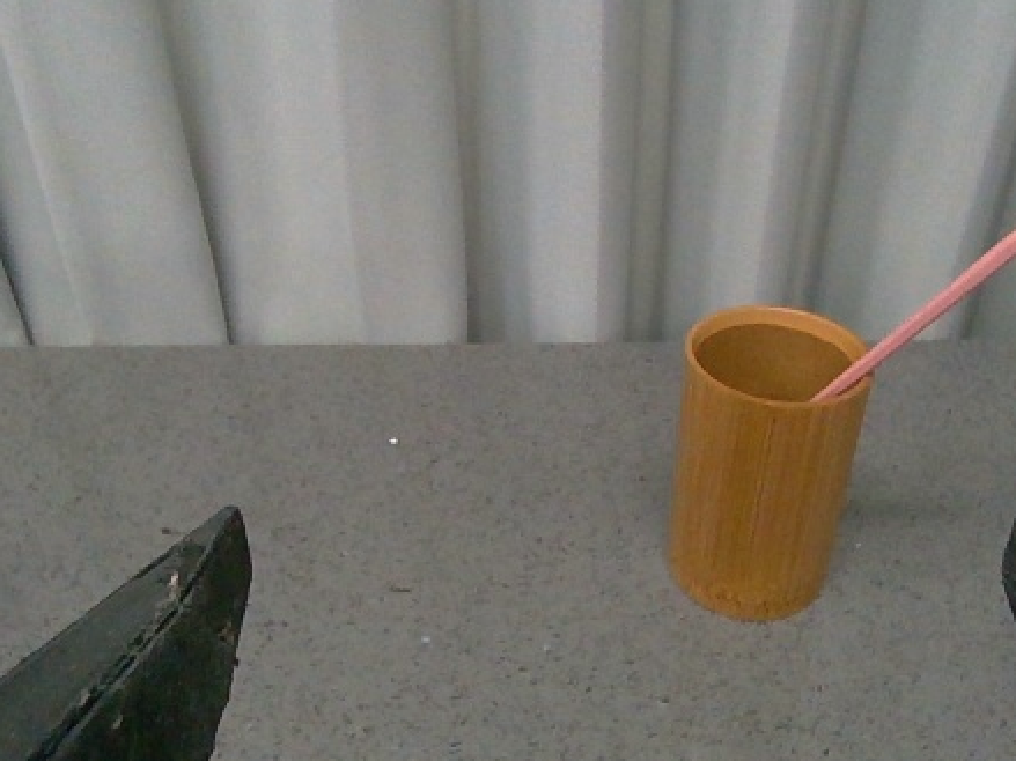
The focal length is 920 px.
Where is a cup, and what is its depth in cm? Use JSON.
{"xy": [760, 452], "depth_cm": 38.5}
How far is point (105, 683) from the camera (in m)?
0.072
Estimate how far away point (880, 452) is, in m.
0.548
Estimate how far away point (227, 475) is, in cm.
52.9
